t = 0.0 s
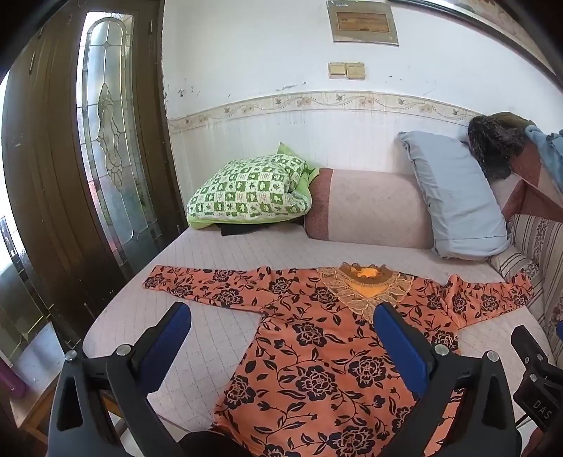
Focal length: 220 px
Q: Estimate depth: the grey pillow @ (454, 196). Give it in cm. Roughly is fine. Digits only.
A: 57
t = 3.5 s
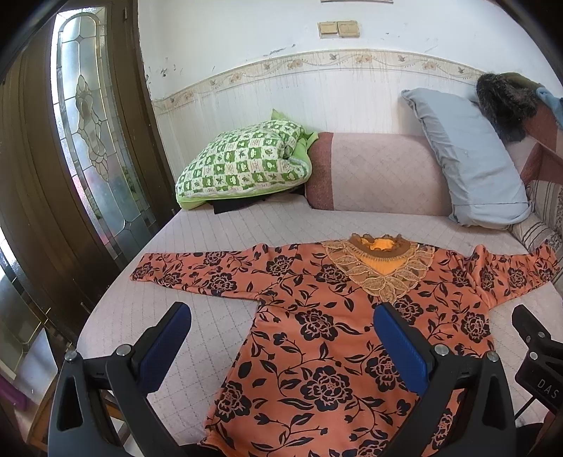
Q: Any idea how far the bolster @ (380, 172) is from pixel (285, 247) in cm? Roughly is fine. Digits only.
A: 40
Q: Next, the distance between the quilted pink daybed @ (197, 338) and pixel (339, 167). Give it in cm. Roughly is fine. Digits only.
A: 63
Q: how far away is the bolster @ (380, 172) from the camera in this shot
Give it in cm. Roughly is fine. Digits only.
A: 63
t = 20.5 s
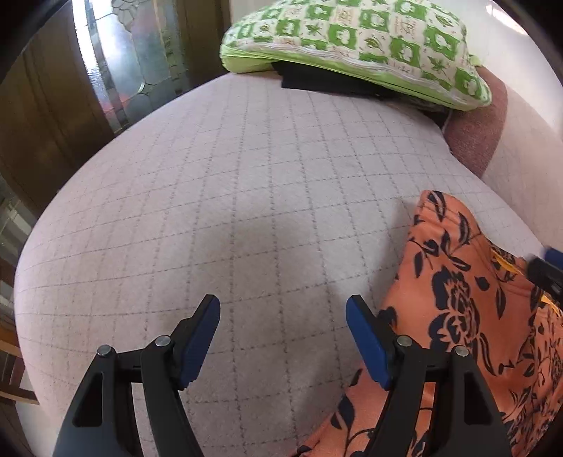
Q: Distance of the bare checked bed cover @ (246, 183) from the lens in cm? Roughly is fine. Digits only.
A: 21
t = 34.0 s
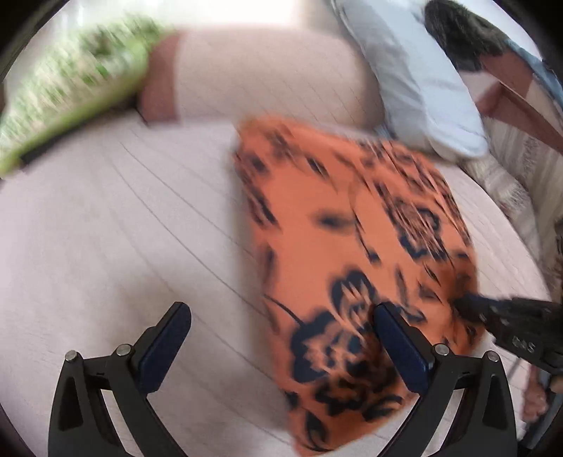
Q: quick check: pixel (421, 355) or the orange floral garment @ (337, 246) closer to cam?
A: pixel (421, 355)
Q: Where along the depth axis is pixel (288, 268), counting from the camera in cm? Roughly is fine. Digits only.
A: 12
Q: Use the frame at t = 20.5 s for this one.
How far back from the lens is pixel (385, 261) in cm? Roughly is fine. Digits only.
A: 17
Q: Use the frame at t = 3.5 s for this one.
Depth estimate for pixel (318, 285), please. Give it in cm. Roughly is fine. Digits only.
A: 43
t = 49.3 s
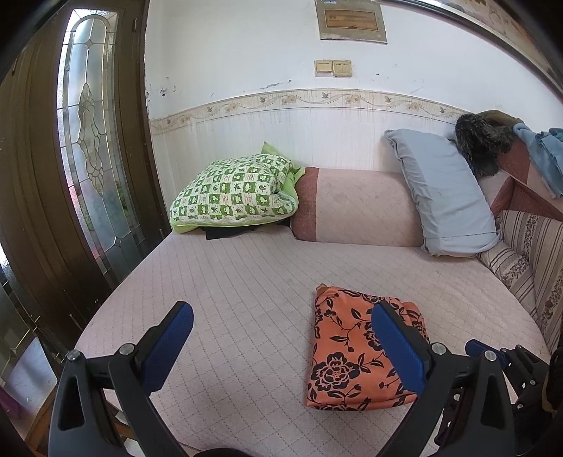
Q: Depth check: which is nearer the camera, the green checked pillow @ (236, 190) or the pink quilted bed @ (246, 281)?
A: pink quilted bed
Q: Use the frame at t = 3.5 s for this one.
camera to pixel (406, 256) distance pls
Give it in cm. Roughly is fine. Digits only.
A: 45
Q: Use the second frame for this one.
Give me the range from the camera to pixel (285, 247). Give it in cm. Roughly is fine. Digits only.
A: 54
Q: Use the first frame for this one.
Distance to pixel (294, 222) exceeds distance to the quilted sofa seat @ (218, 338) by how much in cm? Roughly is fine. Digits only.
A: 49
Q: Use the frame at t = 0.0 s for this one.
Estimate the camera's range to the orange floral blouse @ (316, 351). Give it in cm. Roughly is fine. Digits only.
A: 39
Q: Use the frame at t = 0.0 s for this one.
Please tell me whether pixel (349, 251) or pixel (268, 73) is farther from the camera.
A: pixel (268, 73)
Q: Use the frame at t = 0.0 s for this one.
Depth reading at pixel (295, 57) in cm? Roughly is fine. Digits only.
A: 78
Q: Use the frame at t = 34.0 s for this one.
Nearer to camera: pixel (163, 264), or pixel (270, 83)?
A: pixel (163, 264)
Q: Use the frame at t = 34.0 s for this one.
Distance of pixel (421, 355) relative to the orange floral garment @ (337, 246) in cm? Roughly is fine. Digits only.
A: 8
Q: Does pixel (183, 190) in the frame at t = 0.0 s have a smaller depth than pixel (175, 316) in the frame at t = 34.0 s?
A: no
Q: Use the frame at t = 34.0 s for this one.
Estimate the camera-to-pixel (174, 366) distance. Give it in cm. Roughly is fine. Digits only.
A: 12
